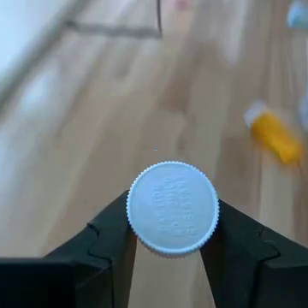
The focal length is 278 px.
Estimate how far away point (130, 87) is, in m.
0.364
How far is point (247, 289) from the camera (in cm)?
6.5
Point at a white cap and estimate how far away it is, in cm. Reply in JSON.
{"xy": [173, 208], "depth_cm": 7.7}
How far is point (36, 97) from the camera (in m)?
0.374
